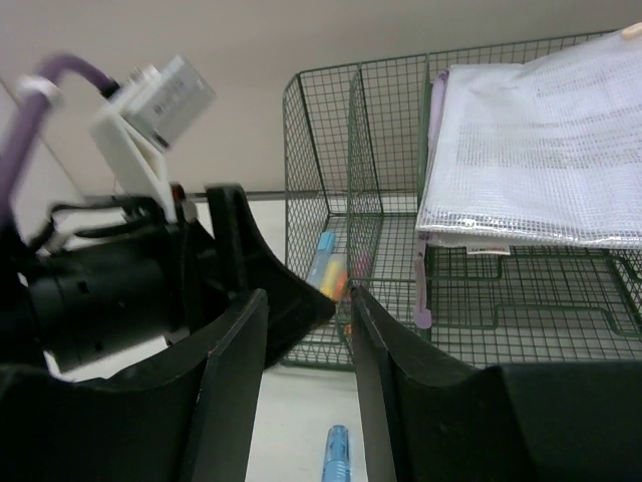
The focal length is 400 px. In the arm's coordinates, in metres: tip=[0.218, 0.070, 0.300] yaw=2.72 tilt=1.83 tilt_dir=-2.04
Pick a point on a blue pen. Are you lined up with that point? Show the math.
Blue pen: at (337, 447)
Where the gripper would land if it went straight down: below the picture
Offset right in the picture ≈ -0.039 m
Offset up in the picture ≈ 0.084 m
Picture right, in the arm's axes = (cos(yaw), sin(yaw)) = (cos(2.72), sin(2.72)) = (-0.912, 0.409)
Picture up, in the arm's axes = (-sin(yaw), cos(yaw)) = (-0.409, -0.912)
Move = offset right · picture right + offset up · picture up = -0.039 · (-0.912, 0.409) + 0.084 · (-0.409, -0.912) = (0.001, -0.093) m
Goal = tip + move = (0.218, 0.070) + (0.001, -0.093) = (0.219, -0.023) m
Distance to move = √(0.001² + (-0.093)²) = 0.093 m
Lined up (within 0.02 m)? 0.093 ≥ 0.02, so no
